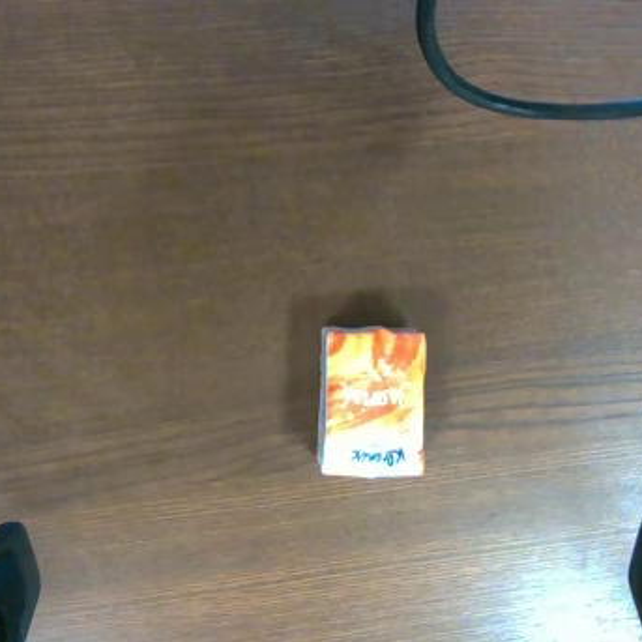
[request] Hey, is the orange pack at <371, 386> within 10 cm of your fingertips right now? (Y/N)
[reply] N.
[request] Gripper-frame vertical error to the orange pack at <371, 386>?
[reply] Down 8.4 cm.
